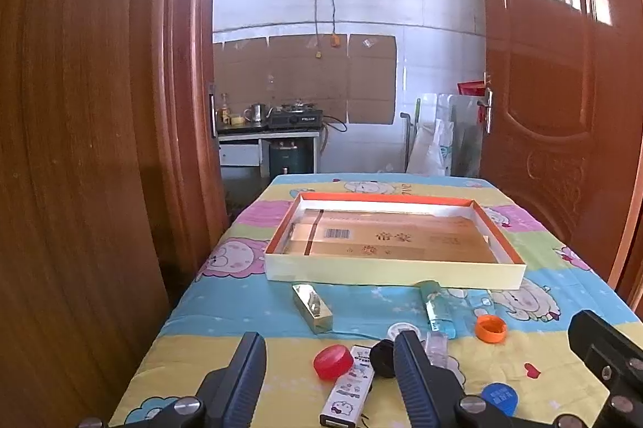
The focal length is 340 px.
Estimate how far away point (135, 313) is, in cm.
28.7
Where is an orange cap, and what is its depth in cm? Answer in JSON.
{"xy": [491, 328], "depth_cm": 29.5}
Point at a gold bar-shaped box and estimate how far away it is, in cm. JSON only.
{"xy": [314, 306], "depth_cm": 31.1}
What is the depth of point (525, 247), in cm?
45.6
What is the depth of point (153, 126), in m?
0.338
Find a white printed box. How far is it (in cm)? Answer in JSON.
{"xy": [349, 391], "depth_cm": 22.6}
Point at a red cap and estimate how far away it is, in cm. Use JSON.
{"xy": [333, 362], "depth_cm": 24.4}
